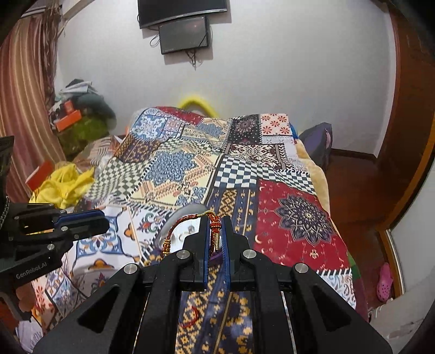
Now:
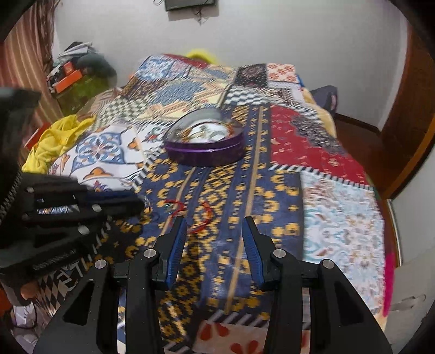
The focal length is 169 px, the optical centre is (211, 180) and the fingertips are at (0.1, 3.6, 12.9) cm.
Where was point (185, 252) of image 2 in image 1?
[177, 340]
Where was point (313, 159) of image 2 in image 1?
[294, 256]
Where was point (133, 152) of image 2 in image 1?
[129, 241]
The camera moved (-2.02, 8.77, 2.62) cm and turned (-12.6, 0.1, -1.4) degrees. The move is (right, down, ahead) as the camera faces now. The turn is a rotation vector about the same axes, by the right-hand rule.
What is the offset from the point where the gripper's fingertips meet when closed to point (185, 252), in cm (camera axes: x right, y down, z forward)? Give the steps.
Same point in image 1: (177, 340)
Lens distortion: too large to triangulate
Depth ~ 13.1 cm
Right of the camera ~ -2.2 cm
Down from the camera ~ 6.0 cm
Offset = (right, down, depth) - fingertips = (-2.2, 6.0, 13.1) - (0.1, 3.6, 12.9) = (-2.3, 2.4, 0.2) cm
Between the fingers? no
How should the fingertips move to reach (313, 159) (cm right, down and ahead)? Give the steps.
Same point in image 1: (294, 256)
Lens distortion: too large to triangulate
Depth ~ 18.3 cm
Right of the camera ~ 12.8 cm
Down from the camera ~ -2.6 cm
Offset = (right, down, depth) - fingertips = (12.8, -2.6, 18.3) - (0.1, 3.6, 12.9) = (12.7, -6.2, 5.4) cm
Between the fingers? no
